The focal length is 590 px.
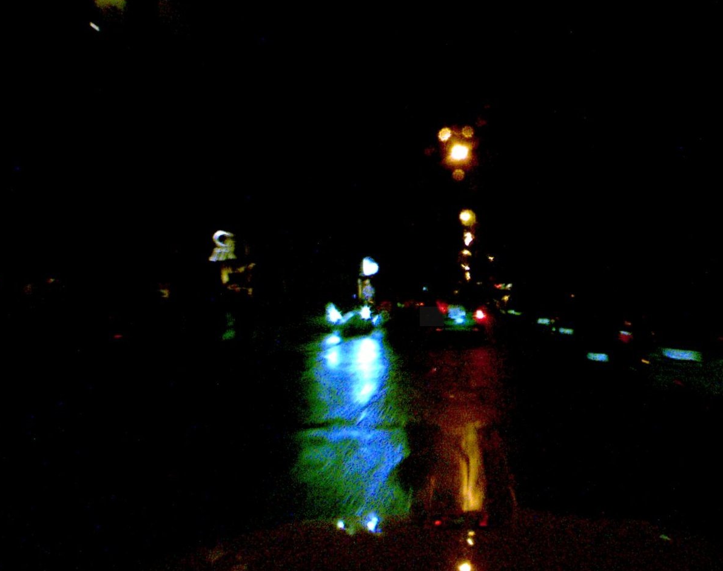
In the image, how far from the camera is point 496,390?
30.6 ft

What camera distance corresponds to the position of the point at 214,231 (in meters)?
19.6

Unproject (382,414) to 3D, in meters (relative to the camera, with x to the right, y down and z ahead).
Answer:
(0.28, 1.71, 7.94)

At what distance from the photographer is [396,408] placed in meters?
8.26

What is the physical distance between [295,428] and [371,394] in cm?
220

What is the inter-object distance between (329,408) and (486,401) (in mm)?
2286

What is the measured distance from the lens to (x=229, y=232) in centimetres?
1926

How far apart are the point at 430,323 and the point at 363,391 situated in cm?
992

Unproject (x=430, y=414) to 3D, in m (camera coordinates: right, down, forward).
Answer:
(0.91, 1.69, 7.75)

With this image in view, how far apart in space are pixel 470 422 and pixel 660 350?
8.31ft

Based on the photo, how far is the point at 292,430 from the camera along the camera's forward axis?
738 cm

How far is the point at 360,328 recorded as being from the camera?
26058 millimetres

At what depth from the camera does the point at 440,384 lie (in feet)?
33.8

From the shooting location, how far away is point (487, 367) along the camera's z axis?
1237cm

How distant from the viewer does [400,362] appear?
13511 mm

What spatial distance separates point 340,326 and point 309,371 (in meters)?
13.7

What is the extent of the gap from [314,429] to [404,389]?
2.61 m

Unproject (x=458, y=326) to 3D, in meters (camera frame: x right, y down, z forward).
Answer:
(3.11, 1.31, 18.77)
